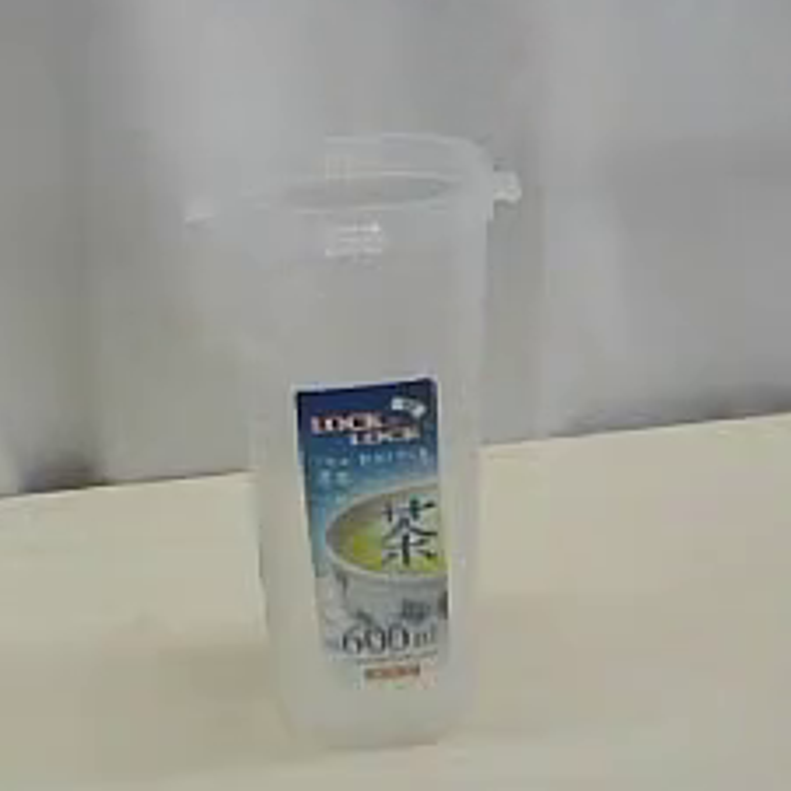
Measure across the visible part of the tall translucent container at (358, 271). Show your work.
Actual span: about 18.1 cm
Opposite edges: (365, 138), (365, 743)
Span in the image = 743 - 138 = 605 px
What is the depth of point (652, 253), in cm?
68.2
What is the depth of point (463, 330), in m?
0.463
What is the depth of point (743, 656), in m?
0.542
